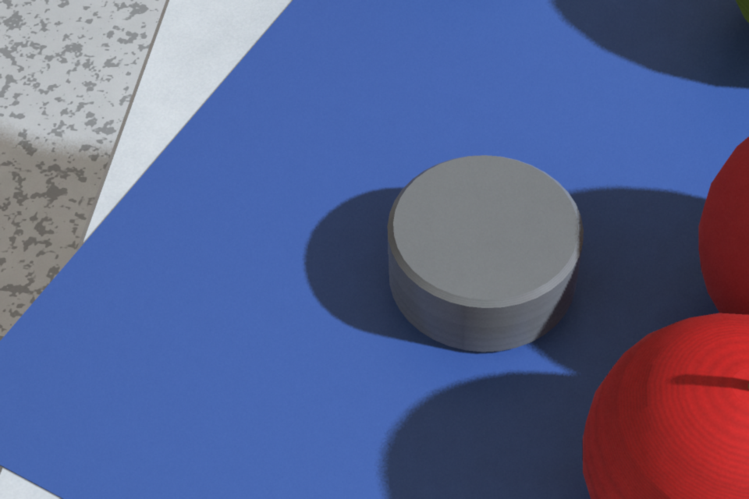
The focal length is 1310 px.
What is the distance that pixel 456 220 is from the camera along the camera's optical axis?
33.0 cm

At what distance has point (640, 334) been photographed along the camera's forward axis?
334 mm

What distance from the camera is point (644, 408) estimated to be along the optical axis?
0.863 ft

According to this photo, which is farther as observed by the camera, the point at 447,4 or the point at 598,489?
the point at 447,4

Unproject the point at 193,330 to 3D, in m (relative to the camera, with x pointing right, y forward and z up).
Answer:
(-0.047, 0.339, -0.021)

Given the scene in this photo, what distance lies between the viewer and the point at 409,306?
33.1 cm

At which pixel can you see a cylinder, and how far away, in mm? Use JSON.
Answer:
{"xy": [484, 253], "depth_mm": 324}

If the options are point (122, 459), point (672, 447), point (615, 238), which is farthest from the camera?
point (615, 238)

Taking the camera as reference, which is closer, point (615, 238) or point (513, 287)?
point (513, 287)

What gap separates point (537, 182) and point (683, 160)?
0.056 meters

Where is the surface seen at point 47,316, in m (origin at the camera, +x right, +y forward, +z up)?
(-0.086, 0.343, -0.018)

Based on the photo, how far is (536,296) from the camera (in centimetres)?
31.7

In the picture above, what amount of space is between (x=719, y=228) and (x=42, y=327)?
0.173 meters

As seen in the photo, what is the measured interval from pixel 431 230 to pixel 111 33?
104.0 cm

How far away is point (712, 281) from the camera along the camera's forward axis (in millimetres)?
306

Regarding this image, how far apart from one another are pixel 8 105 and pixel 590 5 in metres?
0.941

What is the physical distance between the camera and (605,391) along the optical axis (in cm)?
27.7

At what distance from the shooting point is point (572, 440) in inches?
12.44
